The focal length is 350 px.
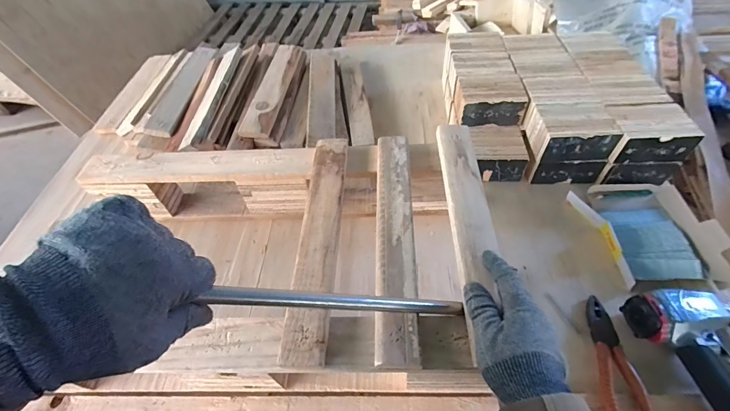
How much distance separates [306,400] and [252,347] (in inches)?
4.57

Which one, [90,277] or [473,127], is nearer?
[90,277]

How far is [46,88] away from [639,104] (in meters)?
2.704

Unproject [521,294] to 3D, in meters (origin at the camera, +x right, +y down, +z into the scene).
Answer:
(0.157, 0.090, 0.351)

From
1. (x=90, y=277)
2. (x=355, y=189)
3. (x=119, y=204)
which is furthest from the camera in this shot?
(x=355, y=189)

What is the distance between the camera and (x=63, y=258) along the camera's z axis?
21.6cm

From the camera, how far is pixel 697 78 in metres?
1.063

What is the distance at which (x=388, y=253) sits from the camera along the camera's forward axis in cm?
43.8

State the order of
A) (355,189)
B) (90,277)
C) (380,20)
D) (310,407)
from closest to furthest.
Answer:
(90,277)
(310,407)
(355,189)
(380,20)

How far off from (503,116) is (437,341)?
475mm

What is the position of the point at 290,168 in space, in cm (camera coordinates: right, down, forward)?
(-12.2, -6.1, 56.8)

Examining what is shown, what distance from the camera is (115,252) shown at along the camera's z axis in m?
0.224

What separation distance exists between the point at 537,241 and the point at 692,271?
0.222 metres

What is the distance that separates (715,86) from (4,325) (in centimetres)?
166.2

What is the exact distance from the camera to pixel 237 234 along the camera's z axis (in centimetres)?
63.9

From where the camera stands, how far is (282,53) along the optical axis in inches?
35.76

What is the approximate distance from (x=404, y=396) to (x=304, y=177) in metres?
0.346

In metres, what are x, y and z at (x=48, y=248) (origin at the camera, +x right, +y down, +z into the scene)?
(-0.200, 0.027, 0.221)

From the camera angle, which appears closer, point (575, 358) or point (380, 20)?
point (575, 358)

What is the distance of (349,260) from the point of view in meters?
0.587

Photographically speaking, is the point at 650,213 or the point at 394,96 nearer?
the point at 650,213

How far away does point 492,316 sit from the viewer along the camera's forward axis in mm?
340

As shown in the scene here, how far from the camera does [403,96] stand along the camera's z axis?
34.62 inches
